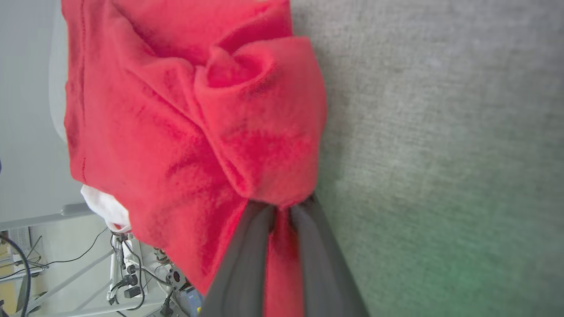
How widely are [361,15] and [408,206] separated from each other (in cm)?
7.2

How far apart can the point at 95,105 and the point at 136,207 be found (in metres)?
0.068

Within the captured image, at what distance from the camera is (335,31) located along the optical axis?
8.4 cm

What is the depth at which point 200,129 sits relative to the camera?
97 mm

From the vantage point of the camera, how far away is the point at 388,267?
0.085 meters

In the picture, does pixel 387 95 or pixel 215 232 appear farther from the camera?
pixel 215 232

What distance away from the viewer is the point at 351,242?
0.302 ft

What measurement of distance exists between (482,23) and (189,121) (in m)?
0.112

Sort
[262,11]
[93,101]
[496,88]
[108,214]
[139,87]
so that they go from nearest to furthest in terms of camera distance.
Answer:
[496,88] < [262,11] < [139,87] < [93,101] < [108,214]

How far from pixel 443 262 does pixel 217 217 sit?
0.091m

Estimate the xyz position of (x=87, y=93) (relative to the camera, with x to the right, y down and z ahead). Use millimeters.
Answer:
(-127, -41, 136)

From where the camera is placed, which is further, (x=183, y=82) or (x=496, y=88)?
(x=183, y=82)

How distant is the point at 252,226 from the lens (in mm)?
72

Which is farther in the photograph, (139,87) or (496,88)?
(139,87)

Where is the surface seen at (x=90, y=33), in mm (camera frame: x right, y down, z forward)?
(-118, -76, 127)

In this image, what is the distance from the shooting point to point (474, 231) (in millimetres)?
69

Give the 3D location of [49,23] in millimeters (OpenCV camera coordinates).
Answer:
(-382, -219, 327)

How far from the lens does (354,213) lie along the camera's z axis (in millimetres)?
90

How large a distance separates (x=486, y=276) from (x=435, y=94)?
0.208 feet

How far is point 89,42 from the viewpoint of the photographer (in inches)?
5.05

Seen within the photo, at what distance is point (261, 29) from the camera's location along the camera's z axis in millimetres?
85

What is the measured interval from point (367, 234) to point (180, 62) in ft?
0.357

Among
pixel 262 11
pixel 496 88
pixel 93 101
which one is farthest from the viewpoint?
pixel 93 101
